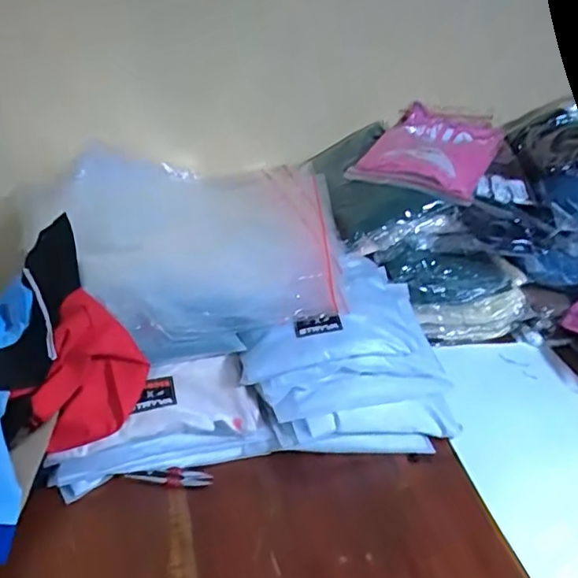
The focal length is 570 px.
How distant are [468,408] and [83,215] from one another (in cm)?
67.0

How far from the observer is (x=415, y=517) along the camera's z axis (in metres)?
0.675

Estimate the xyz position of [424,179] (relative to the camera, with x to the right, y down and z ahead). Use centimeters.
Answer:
(20.6, -16.7, 86.3)

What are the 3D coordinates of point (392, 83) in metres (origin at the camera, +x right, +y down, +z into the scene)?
(0.304, -0.602, 1.668)

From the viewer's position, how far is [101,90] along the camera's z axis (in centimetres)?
81.9

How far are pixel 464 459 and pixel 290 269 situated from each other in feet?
1.084

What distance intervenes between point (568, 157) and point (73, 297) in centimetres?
76.3

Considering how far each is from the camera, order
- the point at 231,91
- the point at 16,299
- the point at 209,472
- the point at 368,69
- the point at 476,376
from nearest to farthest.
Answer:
the point at 209,472 < the point at 16,299 < the point at 476,376 < the point at 231,91 < the point at 368,69

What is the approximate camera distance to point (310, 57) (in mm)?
1324

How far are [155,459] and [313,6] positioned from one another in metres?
1.003

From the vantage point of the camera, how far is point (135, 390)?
2.128ft

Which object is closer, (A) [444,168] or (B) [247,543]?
(B) [247,543]

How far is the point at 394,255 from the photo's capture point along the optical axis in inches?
33.76

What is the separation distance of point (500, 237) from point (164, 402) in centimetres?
53.6

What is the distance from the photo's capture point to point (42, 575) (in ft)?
1.764

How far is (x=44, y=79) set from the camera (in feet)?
2.351

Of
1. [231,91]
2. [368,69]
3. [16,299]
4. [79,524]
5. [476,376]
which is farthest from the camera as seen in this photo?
[368,69]

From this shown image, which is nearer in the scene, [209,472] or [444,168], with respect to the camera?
[209,472]

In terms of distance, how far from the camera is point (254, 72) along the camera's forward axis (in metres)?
1.100

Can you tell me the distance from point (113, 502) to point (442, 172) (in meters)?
0.644

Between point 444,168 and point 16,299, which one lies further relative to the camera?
point 444,168

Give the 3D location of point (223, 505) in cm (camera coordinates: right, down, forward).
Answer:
(-7.6, 25.0, 65.5)

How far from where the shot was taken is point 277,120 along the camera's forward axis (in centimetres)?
137.4
